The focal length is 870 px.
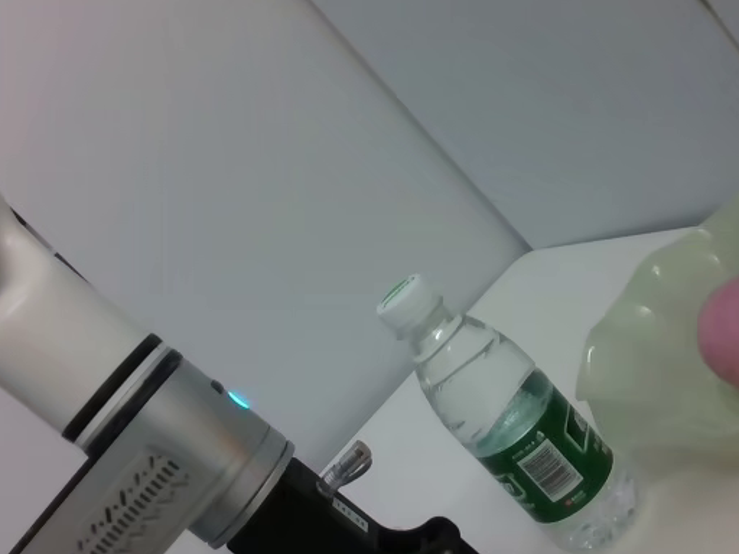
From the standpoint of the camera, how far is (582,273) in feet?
2.62

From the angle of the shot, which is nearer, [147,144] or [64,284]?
[64,284]

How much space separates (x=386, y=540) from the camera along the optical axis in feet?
1.35

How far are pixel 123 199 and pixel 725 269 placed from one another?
1.841 ft

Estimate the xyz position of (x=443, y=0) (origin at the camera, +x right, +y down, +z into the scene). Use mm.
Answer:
(63, -233, 737)

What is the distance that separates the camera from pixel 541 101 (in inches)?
29.15

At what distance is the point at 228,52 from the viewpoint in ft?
2.89

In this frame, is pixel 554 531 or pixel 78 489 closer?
pixel 78 489

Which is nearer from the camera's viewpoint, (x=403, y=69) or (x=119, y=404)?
(x=119, y=404)

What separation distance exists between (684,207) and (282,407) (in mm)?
442

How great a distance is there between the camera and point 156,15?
33.90 inches

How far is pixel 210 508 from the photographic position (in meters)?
0.38

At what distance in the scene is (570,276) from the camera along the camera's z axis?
81.4cm

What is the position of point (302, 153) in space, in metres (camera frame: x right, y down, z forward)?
(-0.069, -0.127, 0.902)

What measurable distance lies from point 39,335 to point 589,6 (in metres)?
0.44

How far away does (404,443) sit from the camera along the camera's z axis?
31.10 inches

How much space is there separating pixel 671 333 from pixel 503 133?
1.103 ft

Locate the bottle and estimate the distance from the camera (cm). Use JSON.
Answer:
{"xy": [505, 423], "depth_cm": 45.3}
